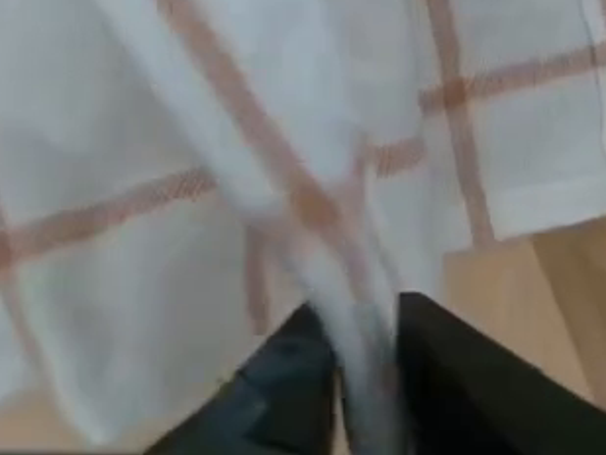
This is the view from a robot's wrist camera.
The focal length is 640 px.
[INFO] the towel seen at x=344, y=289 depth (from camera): 4 inches
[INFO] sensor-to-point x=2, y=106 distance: 6 inches
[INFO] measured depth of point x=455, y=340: 3 inches
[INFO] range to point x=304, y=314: 4 inches
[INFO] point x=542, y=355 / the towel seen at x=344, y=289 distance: 5 inches
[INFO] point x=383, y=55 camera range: 6 inches
